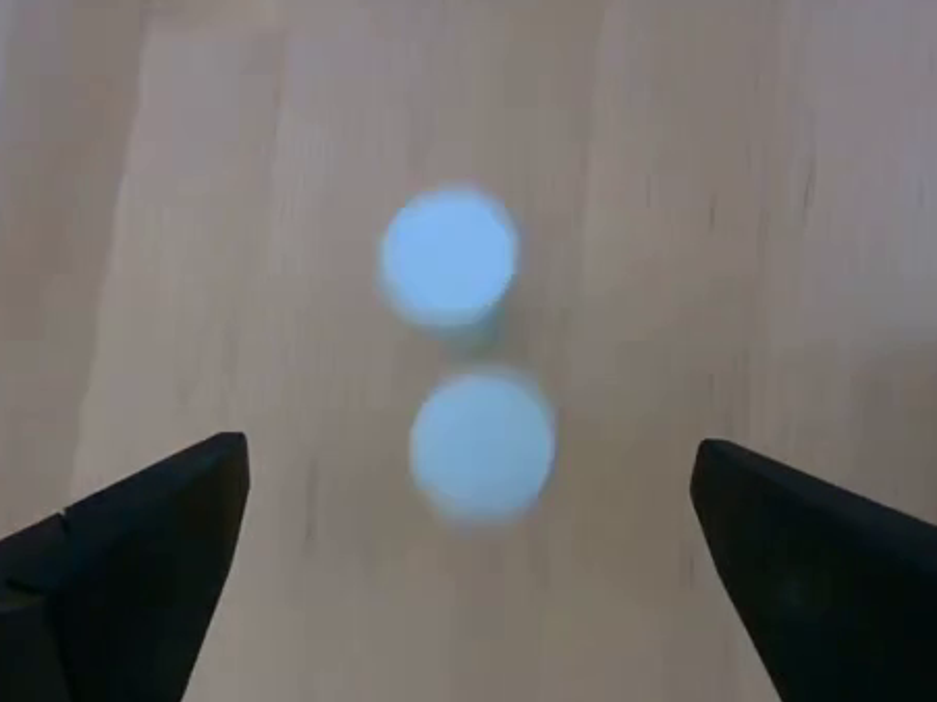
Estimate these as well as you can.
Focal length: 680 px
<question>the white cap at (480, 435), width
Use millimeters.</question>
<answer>About 26 millimeters.</answer>
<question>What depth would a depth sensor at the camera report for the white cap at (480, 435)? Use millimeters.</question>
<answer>About 124 millimeters.</answer>
